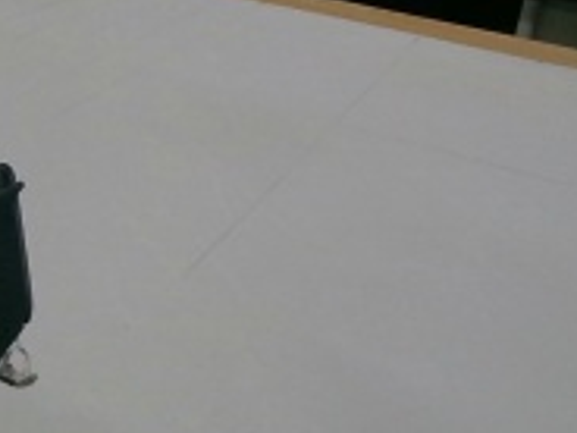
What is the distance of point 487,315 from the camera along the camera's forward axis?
0.765ft

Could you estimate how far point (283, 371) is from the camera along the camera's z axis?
208mm

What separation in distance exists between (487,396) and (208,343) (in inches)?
3.36

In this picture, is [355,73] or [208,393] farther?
[355,73]

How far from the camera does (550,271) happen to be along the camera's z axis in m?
0.254

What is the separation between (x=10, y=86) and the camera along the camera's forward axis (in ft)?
1.161

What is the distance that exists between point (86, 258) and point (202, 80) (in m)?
0.159

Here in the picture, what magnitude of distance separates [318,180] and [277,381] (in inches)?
4.40

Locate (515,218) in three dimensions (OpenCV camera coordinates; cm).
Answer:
(9.5, 0.0, 28.2)

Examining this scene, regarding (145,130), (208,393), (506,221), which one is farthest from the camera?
(145,130)

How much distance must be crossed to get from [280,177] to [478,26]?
149.8cm

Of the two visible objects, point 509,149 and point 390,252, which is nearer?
point 390,252

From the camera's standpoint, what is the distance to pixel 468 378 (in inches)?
8.25

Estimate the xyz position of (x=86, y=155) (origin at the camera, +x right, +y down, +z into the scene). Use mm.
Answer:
(-89, -27, 301)

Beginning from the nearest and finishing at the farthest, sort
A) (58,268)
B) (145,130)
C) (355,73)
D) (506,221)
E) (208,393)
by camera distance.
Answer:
(208,393) → (58,268) → (506,221) → (145,130) → (355,73)

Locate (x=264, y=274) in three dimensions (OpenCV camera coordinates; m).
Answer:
(-0.008, 0.020, 0.243)

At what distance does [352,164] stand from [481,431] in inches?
5.65

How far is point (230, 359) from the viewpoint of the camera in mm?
210

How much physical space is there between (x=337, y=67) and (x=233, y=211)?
16.3 centimetres

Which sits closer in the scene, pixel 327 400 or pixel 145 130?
pixel 327 400

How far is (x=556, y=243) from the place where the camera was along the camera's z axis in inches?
10.58

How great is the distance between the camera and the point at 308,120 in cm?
34.0

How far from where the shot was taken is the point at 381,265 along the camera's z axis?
25.1 cm
